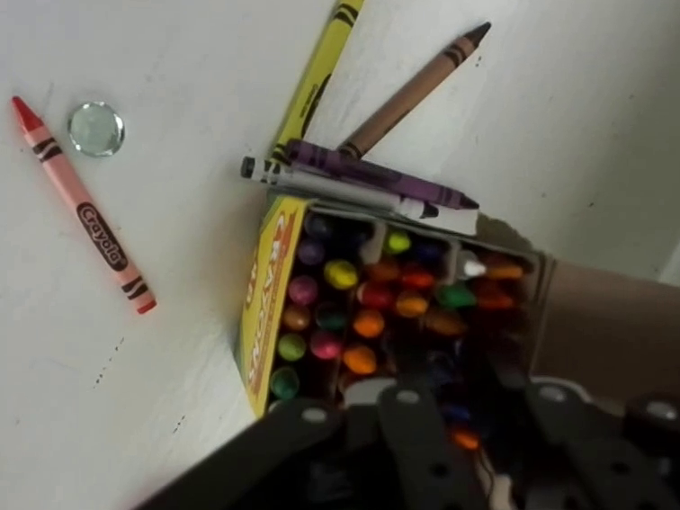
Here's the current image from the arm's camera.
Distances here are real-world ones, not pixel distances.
What is the Euclidean distance between the spot at pixel (677, 18) and the spot at pixel (420, 308)?

I get 8.6 inches.

how far past the spot at pixel (420, 308) is the spot at pixel (260, 157), depth-wise

The spot at pixel (260, 157) sits 3.5 inches further back.

is the spot at pixel (54, 308) behind the spot at pixel (280, 340) depth-wise

Yes.

What distance separates the spot at pixel (419, 319) from the camera?

It's roughly 7.0 inches from the lens.

Depth of the spot at pixel (47, 74) from the viewer?

Close to 9.5 inches.

